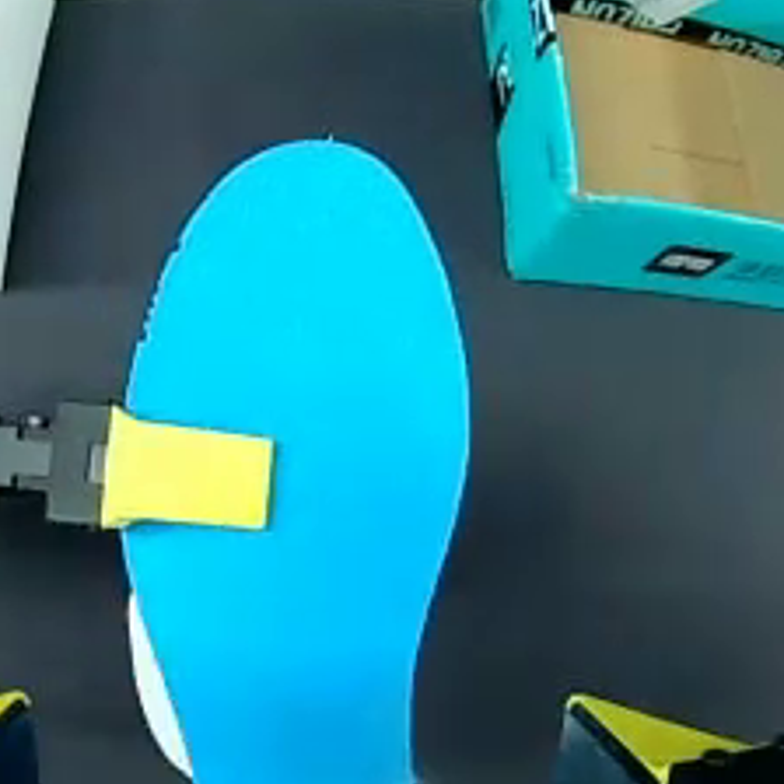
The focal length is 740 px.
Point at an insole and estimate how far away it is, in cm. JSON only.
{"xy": [299, 316], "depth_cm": 18.6}
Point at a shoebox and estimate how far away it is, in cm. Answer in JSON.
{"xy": [719, 131], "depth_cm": 57.0}
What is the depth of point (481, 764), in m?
0.518
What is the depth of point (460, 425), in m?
0.185
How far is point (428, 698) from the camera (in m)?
0.524
